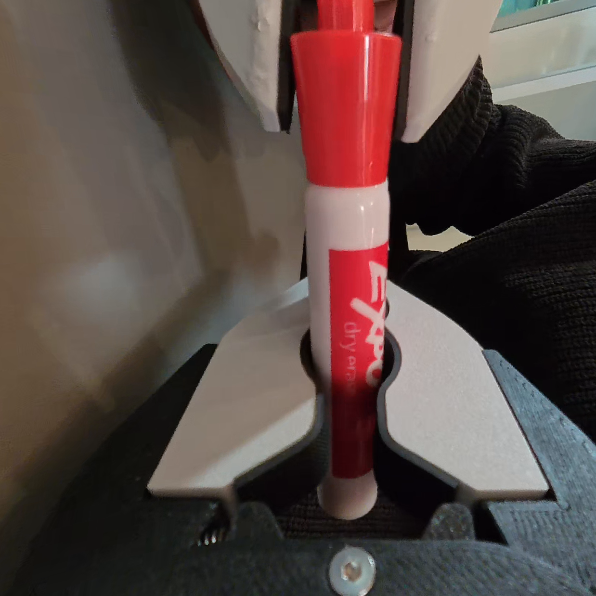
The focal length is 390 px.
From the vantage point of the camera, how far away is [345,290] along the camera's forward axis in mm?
76

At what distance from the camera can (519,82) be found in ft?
8.571

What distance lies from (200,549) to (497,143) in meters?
0.339

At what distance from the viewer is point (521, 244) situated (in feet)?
0.780

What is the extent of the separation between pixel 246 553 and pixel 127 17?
5.50 inches

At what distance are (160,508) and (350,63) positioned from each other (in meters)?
0.075

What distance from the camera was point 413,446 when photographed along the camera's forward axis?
0.222ft

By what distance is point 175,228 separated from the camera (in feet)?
0.424

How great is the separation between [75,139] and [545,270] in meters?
0.239

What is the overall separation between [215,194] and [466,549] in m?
0.138

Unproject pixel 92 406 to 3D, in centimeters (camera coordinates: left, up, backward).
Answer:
(4.4, -2.4, -9.4)

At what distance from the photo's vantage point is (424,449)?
0.066m

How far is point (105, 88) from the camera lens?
4.37 inches

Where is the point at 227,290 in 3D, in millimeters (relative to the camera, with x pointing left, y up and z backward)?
(25, 3, -153)

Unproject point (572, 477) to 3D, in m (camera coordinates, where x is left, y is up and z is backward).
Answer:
(-0.046, -0.030, -0.058)

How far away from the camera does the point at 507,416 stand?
0.230 ft

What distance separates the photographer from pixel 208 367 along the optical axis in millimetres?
92
